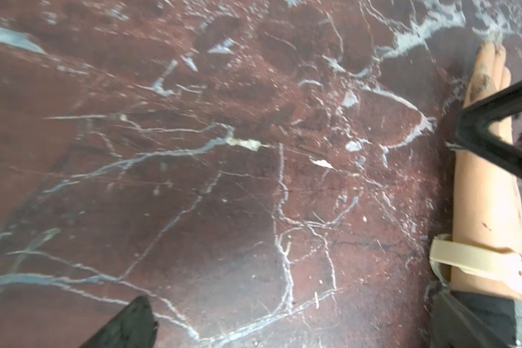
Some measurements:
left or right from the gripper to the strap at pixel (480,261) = right
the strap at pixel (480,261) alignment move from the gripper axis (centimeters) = right by 12.5 / down by 6.0
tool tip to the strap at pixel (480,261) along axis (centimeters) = 7.2
